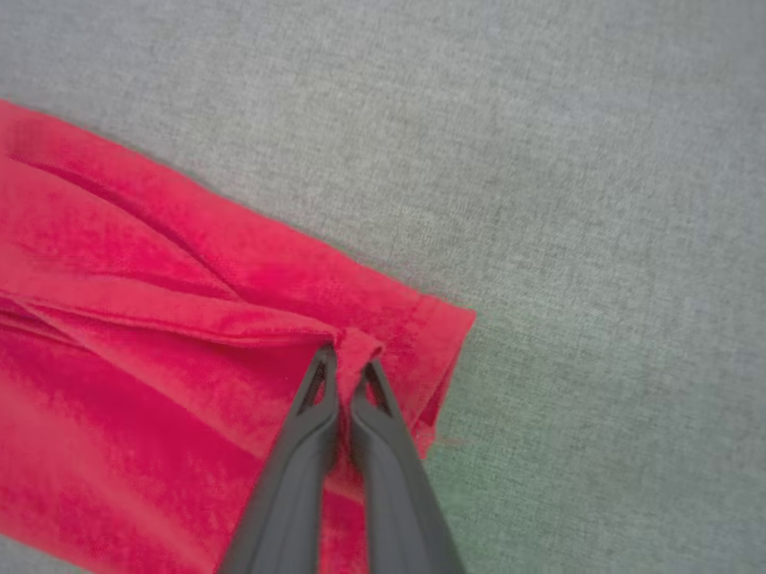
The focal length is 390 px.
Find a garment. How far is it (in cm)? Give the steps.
Location: (82, 316)
Endpoints: (8, 535), (166, 168)
Span in pixels = √((166 − 8)² + (535 − 168)²) = 400 px
Actual span ≈ 14.8 cm
Depth = focal length × actual span ÷ span in pixels = 390 × 14.8 ÷ 400 = 14.4 cm
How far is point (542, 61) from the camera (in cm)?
15.5
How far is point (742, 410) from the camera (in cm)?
13.0
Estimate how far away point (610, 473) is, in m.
0.130
